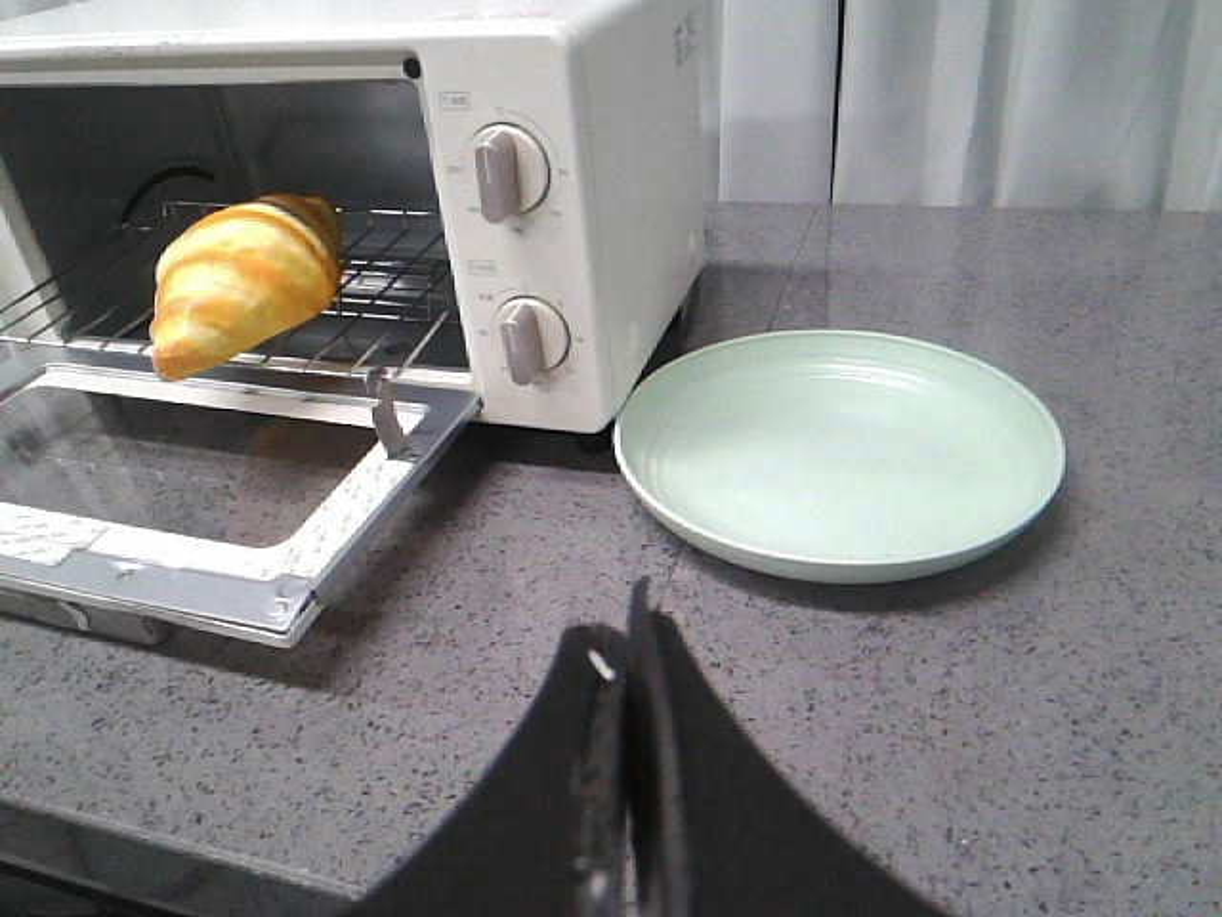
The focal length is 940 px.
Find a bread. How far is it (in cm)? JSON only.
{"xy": [252, 272], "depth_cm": 42.4}
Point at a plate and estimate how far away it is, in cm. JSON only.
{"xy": [825, 457], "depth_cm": 45.1}
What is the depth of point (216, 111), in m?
0.648
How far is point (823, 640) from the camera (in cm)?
35.5
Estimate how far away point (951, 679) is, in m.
0.336
